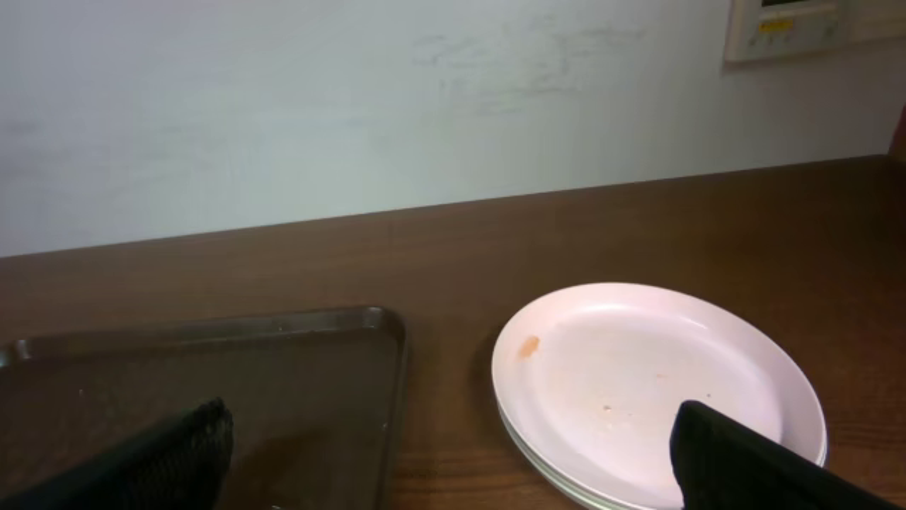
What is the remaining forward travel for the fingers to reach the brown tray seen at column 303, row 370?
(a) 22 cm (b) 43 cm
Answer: (a)
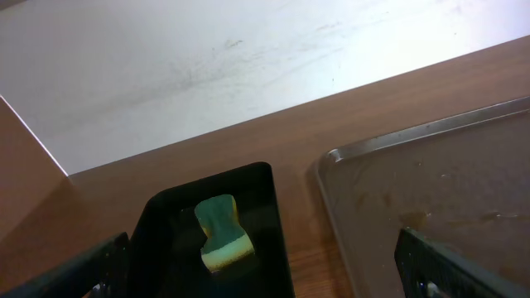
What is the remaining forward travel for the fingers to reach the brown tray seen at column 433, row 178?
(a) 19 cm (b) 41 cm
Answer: (a)
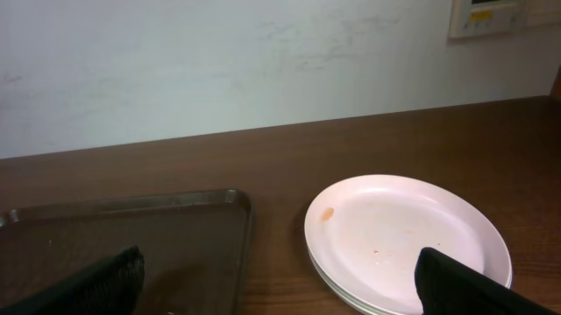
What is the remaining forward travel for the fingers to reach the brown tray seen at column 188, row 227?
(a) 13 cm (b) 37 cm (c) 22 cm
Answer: (c)
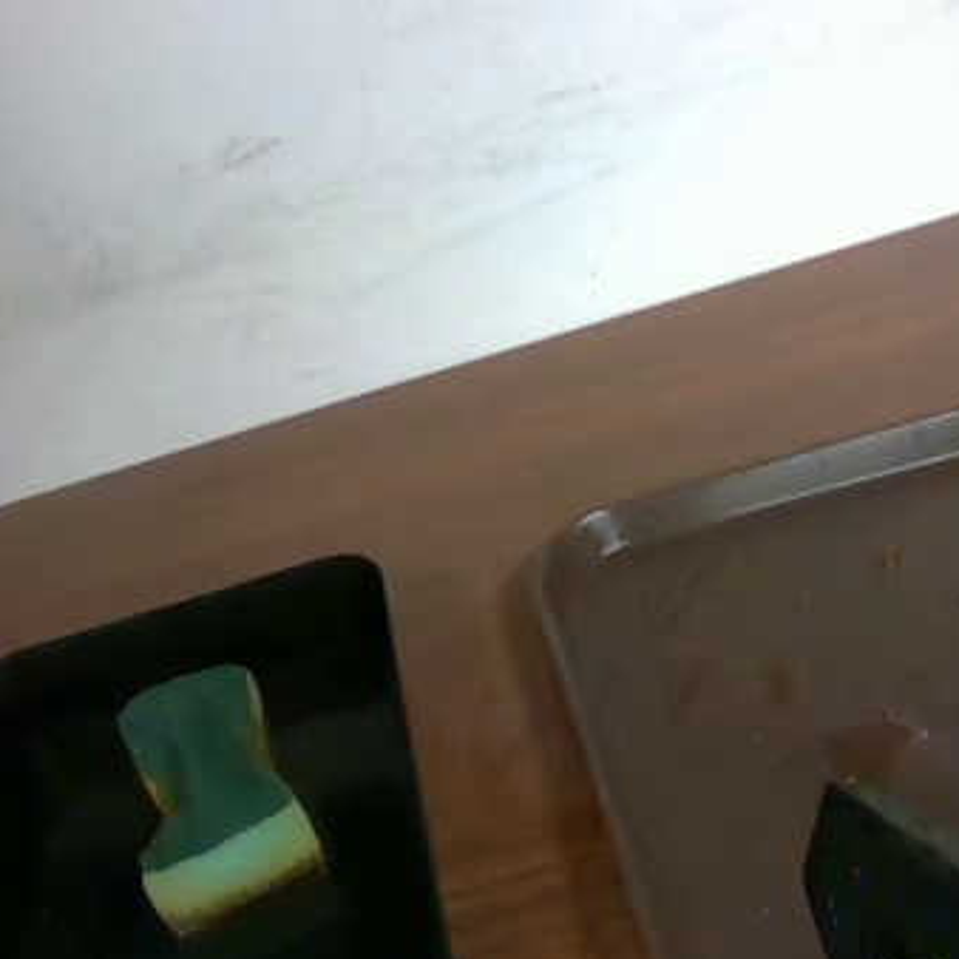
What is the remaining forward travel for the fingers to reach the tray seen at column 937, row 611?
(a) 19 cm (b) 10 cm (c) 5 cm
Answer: (a)
